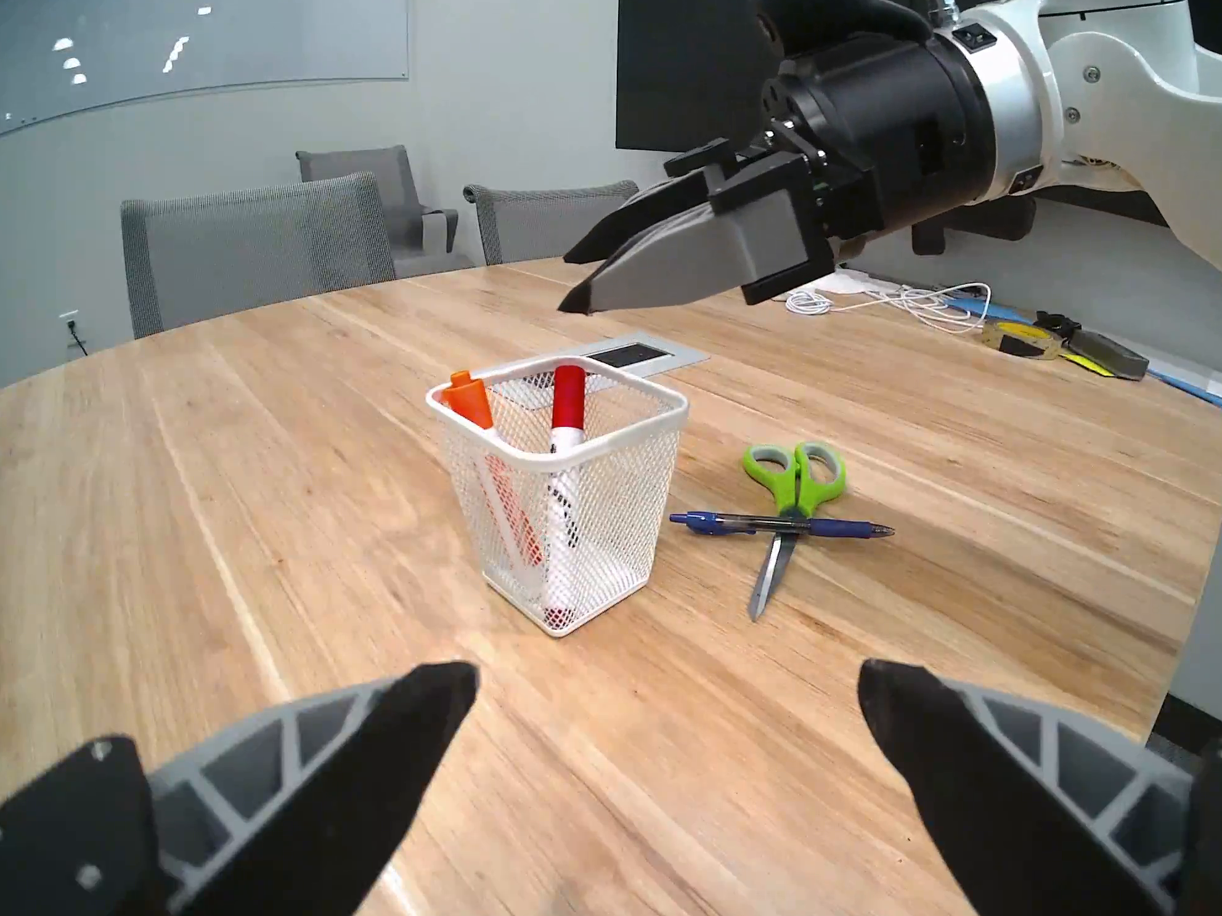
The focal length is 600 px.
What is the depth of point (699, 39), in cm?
118.3
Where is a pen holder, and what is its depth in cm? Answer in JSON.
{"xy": [564, 526], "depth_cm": 25.4}
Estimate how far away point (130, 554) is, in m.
0.33
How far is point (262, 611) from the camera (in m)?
0.30
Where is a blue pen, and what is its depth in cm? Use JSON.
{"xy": [707, 522], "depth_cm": 37.4}
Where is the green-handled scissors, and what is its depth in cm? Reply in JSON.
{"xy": [784, 475], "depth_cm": 43.4}
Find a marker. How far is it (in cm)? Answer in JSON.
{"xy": [570, 377], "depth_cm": 31.7}
